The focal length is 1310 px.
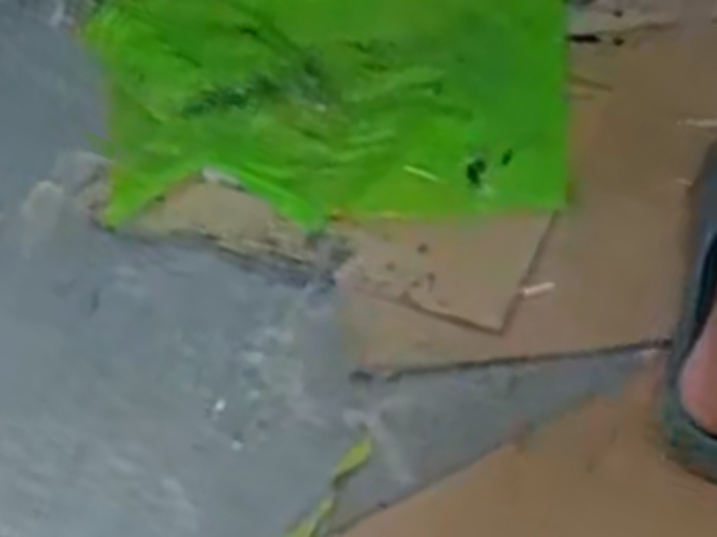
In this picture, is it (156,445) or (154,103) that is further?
(154,103)

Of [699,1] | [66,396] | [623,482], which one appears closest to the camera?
[623,482]

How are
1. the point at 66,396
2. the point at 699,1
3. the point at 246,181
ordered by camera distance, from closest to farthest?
the point at 66,396, the point at 246,181, the point at 699,1

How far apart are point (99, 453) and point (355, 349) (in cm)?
18.1

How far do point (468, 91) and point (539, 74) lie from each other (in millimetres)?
67

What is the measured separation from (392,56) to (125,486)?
0.399 m

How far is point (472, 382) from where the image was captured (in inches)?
34.62

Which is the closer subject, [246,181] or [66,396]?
[66,396]

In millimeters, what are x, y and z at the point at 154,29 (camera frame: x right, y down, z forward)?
(-161, -189, 1076)

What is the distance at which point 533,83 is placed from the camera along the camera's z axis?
3.370ft

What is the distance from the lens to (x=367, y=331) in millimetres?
900

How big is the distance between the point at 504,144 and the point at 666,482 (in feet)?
1.000

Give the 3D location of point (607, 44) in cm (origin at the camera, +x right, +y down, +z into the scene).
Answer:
(20.4, -18.4, 107.0)

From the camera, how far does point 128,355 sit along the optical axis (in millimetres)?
908

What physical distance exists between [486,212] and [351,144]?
121 millimetres

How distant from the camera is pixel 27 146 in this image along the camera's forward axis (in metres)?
1.046

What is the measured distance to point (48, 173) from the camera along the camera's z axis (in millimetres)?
1026

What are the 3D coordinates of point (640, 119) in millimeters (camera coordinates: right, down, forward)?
(219, -116, 1014)

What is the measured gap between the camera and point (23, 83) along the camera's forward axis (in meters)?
1.091

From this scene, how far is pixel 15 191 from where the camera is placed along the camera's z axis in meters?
1.020

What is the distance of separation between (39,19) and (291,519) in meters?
0.524

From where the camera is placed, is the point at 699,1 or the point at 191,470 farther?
the point at 699,1

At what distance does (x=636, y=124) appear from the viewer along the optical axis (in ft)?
3.318
